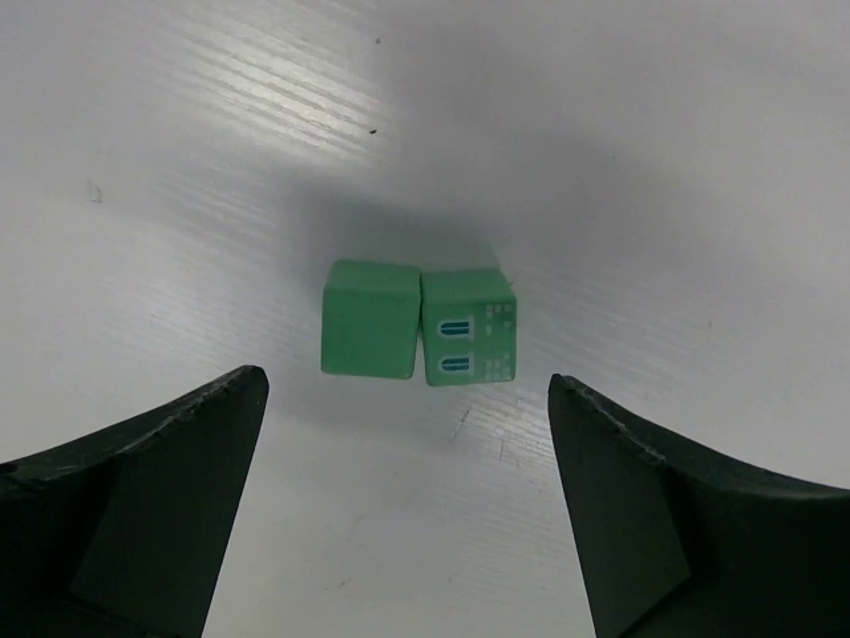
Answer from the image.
end effector to the green block at (373, 299) axial: 2.4cm.
